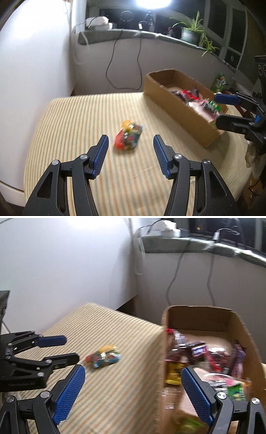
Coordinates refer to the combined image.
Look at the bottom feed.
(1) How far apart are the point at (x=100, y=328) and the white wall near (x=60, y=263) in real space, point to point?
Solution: 25.6 cm
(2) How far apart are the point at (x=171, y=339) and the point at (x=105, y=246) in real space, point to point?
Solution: 45.1 cm
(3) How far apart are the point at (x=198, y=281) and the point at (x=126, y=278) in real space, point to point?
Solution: 33.6 cm
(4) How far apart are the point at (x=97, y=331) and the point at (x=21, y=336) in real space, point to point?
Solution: 19.8 cm
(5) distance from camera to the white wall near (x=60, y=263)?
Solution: 36.4 cm
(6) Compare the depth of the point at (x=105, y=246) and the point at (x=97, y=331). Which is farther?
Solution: The point at (x=105, y=246)
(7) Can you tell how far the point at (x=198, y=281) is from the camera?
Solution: 47.9 cm
